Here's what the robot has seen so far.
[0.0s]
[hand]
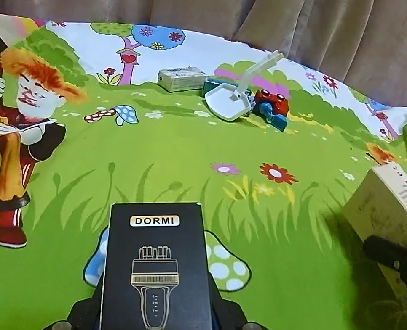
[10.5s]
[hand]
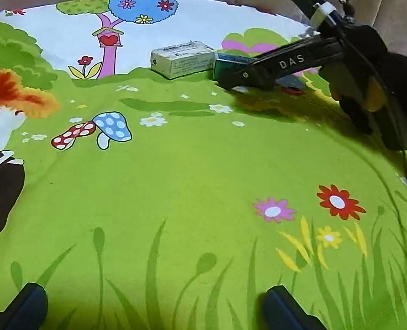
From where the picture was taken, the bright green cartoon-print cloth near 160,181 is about 15 cm away.
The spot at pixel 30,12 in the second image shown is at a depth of 27 cm.
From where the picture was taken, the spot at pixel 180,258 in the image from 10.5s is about 12 cm away.
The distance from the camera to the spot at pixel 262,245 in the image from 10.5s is 13 cm.
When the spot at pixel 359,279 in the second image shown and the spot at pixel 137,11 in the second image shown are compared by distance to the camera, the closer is the spot at pixel 359,279 in the second image shown.
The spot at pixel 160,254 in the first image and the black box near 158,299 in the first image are 2 cm apart.
